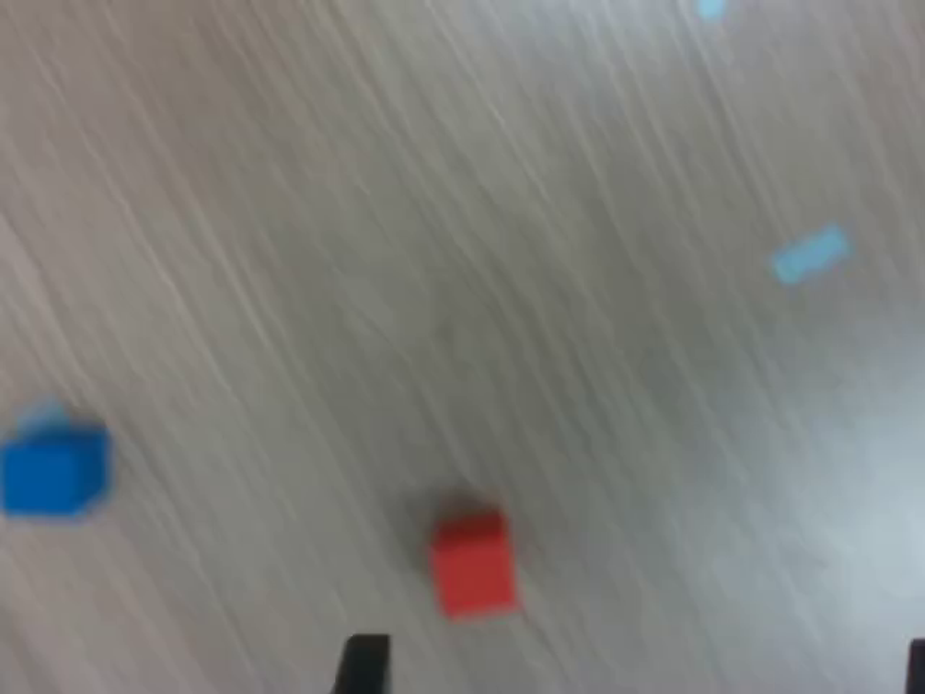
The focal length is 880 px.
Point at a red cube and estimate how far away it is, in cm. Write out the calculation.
Pixel: (473, 560)
Edge pixels: (463, 510), (480, 614)
Size in pixels = sqrt((480 - 463)^2 + (614 - 510)^2) = 105 px
Actual size: about 3.7 cm
Depth = focal length * actual size / size in pixels = 880 * 3.7 / 105 = 31.0 cm
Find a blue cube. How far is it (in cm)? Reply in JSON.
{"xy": [54, 467], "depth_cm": 28.5}
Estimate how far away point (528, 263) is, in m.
0.29
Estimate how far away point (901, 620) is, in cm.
31.4
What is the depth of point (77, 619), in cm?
32.3
